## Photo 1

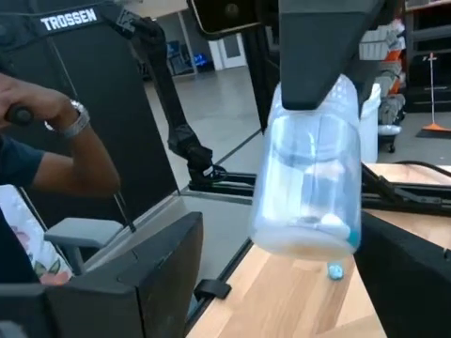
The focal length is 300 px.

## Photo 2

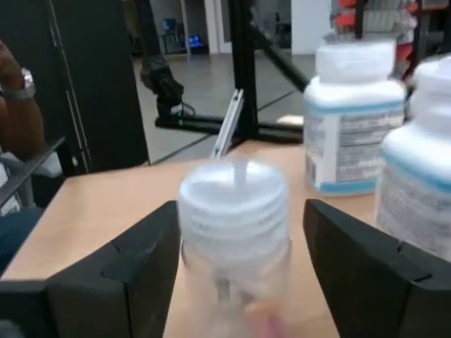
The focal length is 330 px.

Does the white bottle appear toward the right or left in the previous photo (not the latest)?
Right
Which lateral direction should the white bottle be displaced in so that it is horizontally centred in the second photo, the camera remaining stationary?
Left
